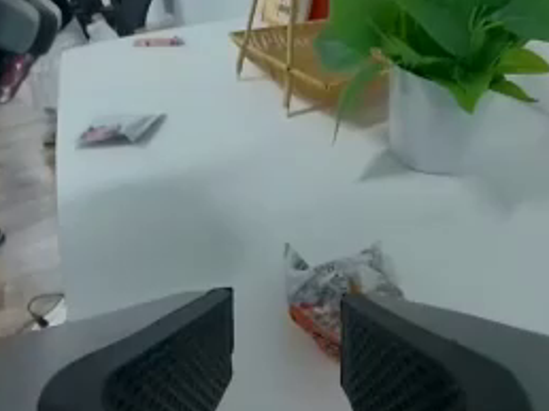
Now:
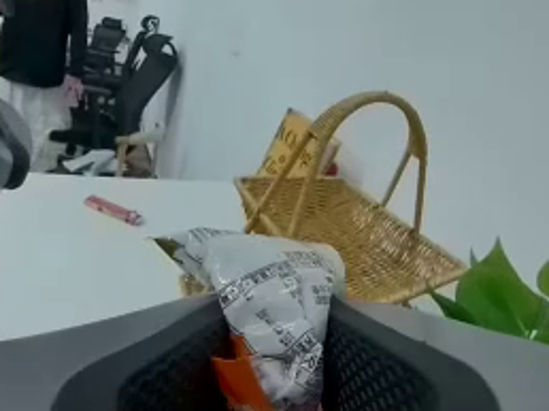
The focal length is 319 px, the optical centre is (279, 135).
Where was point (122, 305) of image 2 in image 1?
[190, 75]
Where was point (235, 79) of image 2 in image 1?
out of view
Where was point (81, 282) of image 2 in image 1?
[153, 74]
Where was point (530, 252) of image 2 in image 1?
out of view
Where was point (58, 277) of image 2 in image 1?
[134, 77]
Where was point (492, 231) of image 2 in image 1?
out of view
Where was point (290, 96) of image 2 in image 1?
out of view
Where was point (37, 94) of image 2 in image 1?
hidden
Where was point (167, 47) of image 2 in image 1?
out of view
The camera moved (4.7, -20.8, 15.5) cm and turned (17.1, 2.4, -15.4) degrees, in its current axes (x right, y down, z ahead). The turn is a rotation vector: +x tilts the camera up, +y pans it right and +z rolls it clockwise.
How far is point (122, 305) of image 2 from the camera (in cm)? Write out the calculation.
In image 1: (190, 75)
Lens distortion: too large to triangulate
Depth ≈ 36.9 cm
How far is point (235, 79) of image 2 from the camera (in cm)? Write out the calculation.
In image 1: out of view, so can't triangulate
Depth ≈ 116.7 cm
